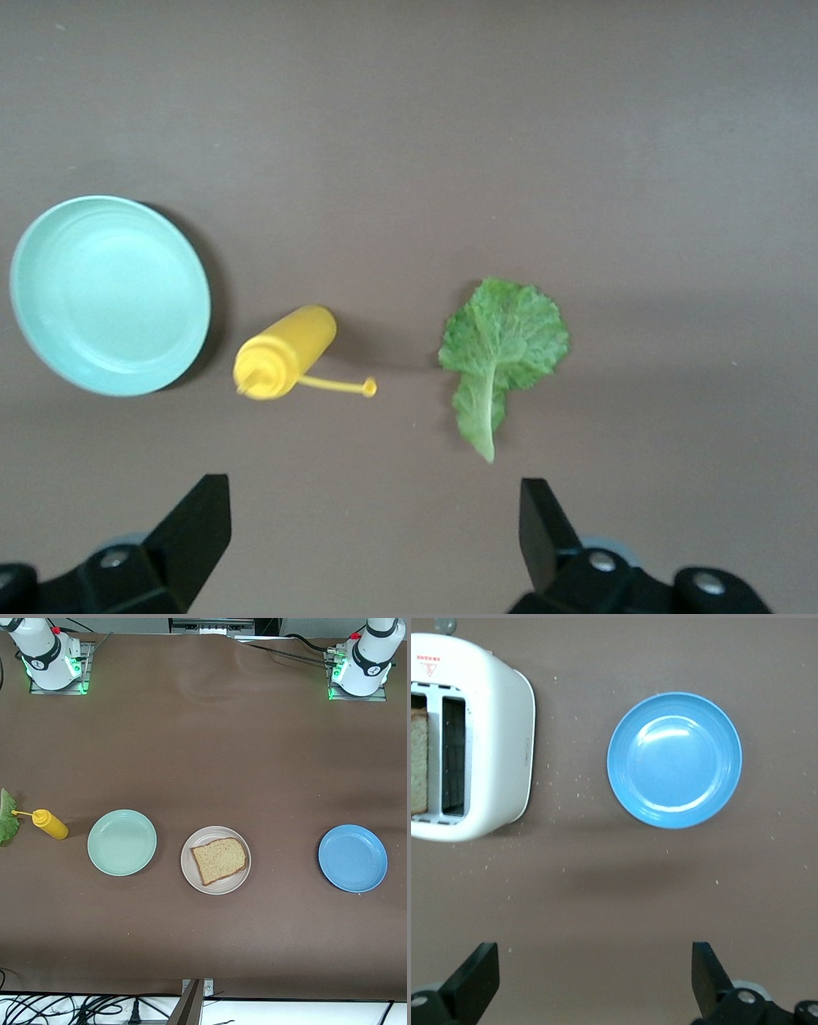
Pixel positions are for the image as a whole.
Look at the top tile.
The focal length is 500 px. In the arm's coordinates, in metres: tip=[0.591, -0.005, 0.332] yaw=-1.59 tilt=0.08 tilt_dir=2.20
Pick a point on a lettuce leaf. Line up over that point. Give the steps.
Lettuce leaf: at (501, 345)
Where the gripper would land: (420, 313)
Offset right in the picture ≈ 0.078 m
Offset up in the picture ≈ -0.028 m
Picture right, in the arm's axes = (cos(yaw), sin(yaw)) = (cos(-1.59), sin(-1.59)) = (-0.019, -1.000)
Picture up, in the arm's axes = (-sin(yaw), cos(yaw)) = (1.000, -0.019)
Move = offset right × picture right + offset up × picture up = 0.078 × (-0.019, -1.000) + (-0.028) × (1.000, -0.019) = (-0.029, -0.077) m
New position = tip + move = (0.591, -0.005) + (-0.029, -0.077) = (0.562, -0.082) m
Distance to move = √((-0.029)² + (-0.077)²) = 0.082 m
Lined up before the move (within 0.02 m)? 0.082 ≥ 0.02, so no
